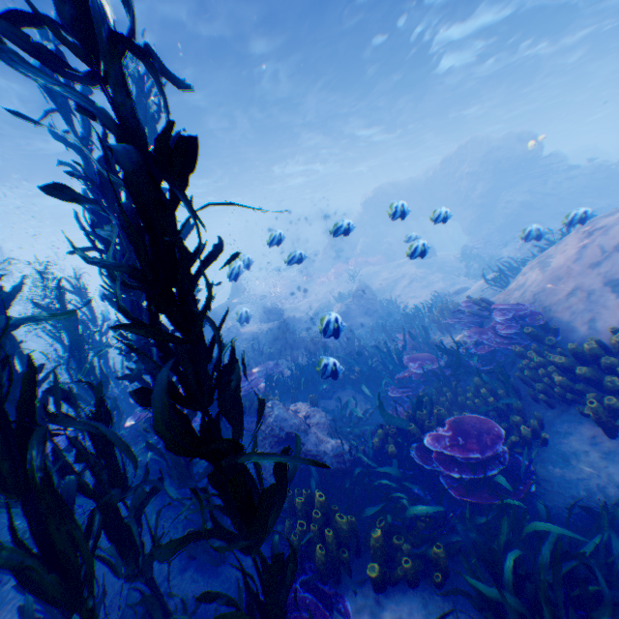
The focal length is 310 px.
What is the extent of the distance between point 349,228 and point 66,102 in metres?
4.97

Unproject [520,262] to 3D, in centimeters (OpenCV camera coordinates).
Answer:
(773, -172, 1133)

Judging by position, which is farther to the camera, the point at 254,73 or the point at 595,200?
the point at 595,200

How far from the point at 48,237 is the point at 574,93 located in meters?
57.3

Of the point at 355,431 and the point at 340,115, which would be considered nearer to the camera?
the point at 355,431

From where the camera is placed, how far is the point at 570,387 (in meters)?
5.05

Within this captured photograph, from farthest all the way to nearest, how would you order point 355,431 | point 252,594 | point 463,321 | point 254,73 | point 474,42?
point 474,42 → point 254,73 → point 463,321 → point 355,431 → point 252,594

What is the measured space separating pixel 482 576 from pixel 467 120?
34.3m

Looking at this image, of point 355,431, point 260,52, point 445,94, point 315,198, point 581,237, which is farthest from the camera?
point 315,198

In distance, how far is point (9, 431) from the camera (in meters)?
1.89

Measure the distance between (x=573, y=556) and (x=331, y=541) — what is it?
2.50m

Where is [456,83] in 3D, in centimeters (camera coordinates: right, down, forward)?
(960, -1470, 2014)

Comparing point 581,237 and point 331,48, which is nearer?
point 581,237

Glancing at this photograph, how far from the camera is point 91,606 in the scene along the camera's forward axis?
1.74m

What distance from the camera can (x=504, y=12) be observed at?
13.9 meters

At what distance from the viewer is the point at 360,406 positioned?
8.06 metres

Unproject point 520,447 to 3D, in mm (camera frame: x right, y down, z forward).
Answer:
(3542, 2310, 5188)

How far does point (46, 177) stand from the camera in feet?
68.3

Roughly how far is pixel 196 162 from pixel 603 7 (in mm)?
24648

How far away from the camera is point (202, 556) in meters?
4.06

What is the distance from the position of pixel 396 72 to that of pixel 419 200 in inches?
489

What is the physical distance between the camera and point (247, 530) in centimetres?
231

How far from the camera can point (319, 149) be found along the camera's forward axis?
27281mm
